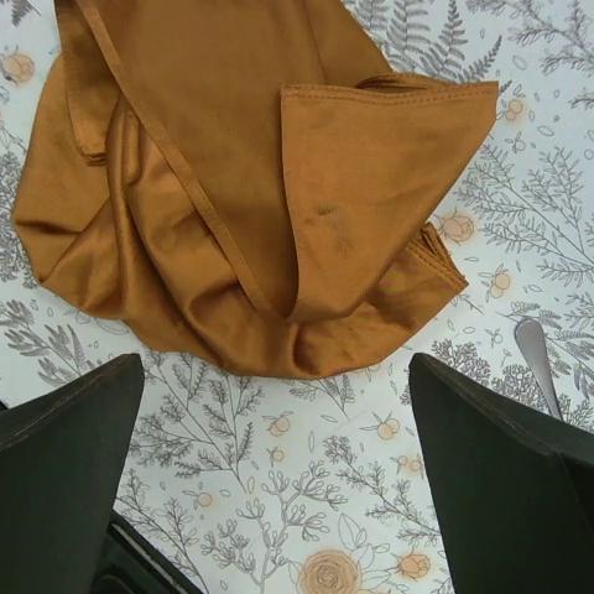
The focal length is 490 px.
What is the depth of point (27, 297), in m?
0.30
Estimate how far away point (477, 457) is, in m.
0.10
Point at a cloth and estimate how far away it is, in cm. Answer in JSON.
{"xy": [235, 176], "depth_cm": 25.5}
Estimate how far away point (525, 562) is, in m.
0.08
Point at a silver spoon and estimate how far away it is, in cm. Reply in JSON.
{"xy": [530, 334], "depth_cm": 31.0}
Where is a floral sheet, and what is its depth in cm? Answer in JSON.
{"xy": [271, 485], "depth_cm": 31.0}
